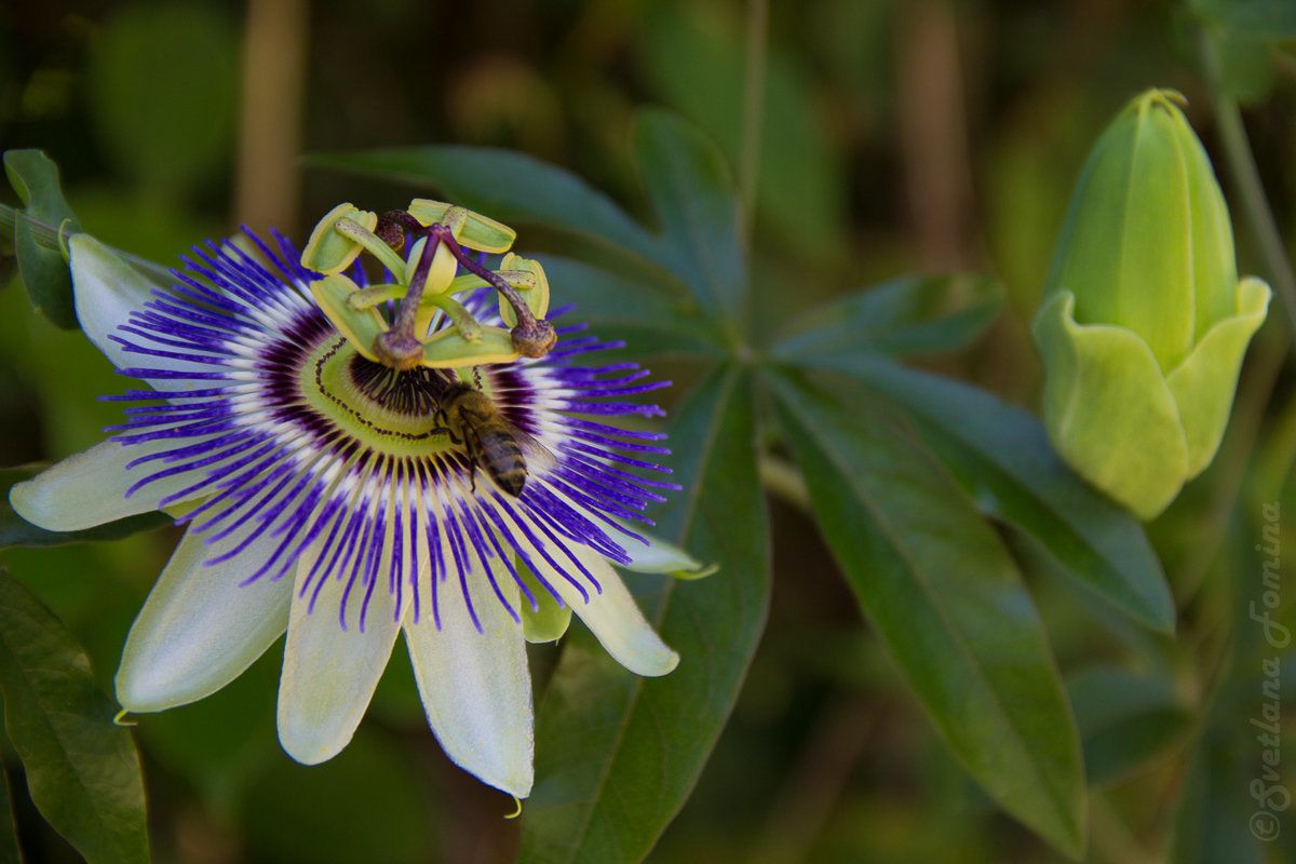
<question>Hey, which is nearer the camera, the green sepal at (1109, 409) or the white petal at (478, 686)?</question>
<answer>the white petal</answer>
<question>What's the range from the camera to the green leaf at (1028, 486)? (Unit: cm)</question>
<answer>21.5 centimetres</answer>
<question>closer to camera: point (76, 423) or the green flower part at (1143, 312)?</question>
<answer>the green flower part at (1143, 312)</answer>
<question>Point (567, 391) — depth? (Unit: cm)</question>
<answer>19.6 centimetres</answer>
